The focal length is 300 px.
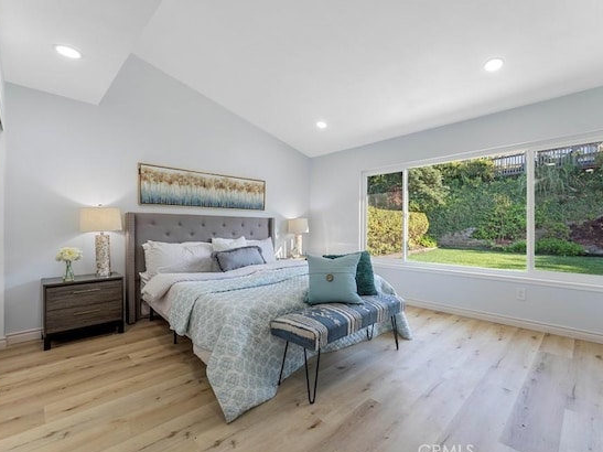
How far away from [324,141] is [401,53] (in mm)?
2215

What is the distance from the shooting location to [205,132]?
13.8 ft

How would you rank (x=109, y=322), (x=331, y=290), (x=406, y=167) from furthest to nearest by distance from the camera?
(x=406, y=167) > (x=109, y=322) > (x=331, y=290)

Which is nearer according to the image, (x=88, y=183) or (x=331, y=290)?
(x=331, y=290)

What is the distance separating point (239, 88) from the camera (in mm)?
3793

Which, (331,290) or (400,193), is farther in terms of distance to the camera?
(400,193)

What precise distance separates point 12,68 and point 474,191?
4784 mm

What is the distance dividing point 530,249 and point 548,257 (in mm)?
172

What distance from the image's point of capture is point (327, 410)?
1830 mm

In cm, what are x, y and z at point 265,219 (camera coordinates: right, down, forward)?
(-55, -10, 478)

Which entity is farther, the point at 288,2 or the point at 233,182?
the point at 233,182

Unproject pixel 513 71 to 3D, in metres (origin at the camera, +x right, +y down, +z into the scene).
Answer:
(1.92, -1.40, 2.62)

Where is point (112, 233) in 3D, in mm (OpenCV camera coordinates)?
(-2095, 80, 3533)

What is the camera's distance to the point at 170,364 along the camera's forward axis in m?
2.52

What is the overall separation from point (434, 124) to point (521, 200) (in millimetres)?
1369

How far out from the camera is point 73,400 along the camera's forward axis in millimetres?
2038

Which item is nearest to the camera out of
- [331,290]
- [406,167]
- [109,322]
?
[331,290]

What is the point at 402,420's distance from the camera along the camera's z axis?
1714 millimetres

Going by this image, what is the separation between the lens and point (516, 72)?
2.62 m

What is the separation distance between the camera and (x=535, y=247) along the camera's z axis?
313 cm

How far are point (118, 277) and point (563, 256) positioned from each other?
15.0 feet

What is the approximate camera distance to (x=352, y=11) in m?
2.35

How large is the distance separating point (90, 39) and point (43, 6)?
1.07 feet
